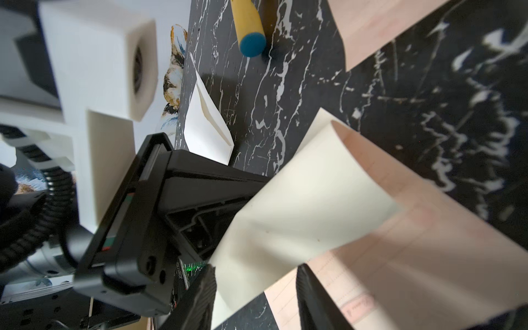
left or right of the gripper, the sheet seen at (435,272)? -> right
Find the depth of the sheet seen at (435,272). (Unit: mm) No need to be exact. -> 72
